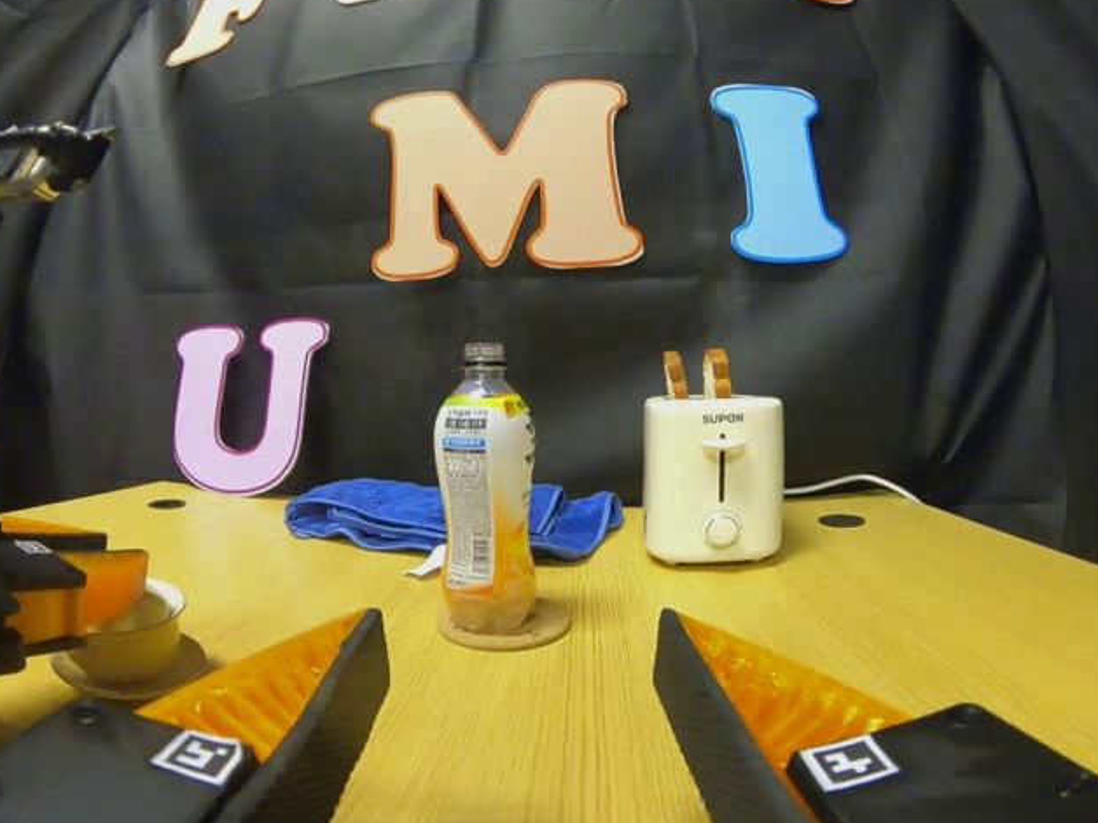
(1) The bottle is how far from the camera (centimetres)?
Solution: roughly 33.8 cm
(2) With the gripper opened to 3 cm, will the bottle fit between the fingers? Yes or no?
Solution: no
(3) Seen from the camera, which is farther off, the coaster at (546, 621) or the blue towel?
Solution: the blue towel
